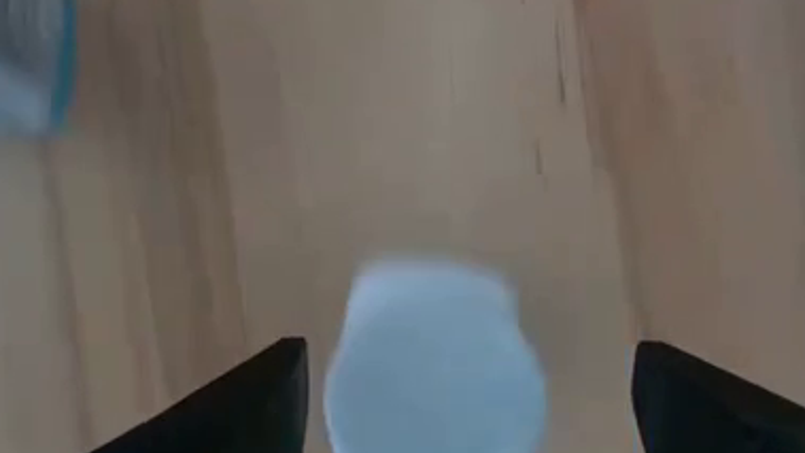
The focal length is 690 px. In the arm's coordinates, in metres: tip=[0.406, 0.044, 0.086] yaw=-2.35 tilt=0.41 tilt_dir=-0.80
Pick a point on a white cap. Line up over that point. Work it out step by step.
White cap: pixel (438, 407)
Where the gripper would land: (478, 369)
Offset right in the image ≈ -0.007 m
Offset up in the image ≈ -0.007 m
Image right, in the arm's axes = (cos(yaw), sin(yaw)) = (cos(-2.35), sin(-2.35)) = (-0.703, -0.711)
Image up, in the arm's axes = (-sin(yaw), cos(yaw)) = (0.711, -0.703)
Move = offset right × image right + offset up × image up = -0.007 × (-0.703, -0.711) + (-0.007) × (0.711, -0.703) = (0.000, 0.010) m
Target = tip + move = (0.406, 0.044) + (0.000, 0.010) = (0.406, 0.054) m
Distance to move = √(0.000² + 0.010²) = 0.010 m
Already lined up (within 0.02 m)? 0.010 < 0.02, so yes
